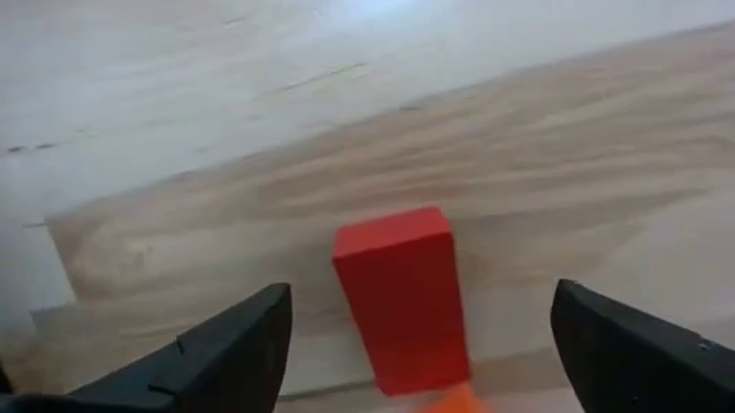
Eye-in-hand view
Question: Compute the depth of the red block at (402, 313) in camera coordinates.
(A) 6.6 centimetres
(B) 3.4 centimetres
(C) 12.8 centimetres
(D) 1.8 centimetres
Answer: C

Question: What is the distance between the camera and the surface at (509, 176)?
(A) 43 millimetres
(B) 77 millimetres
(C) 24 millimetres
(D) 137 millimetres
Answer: D

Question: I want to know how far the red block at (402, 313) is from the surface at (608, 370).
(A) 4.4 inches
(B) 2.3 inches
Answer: B

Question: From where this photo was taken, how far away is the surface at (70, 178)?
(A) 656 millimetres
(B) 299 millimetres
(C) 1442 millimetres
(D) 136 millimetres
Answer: D

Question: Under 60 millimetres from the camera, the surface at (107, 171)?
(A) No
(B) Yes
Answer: A

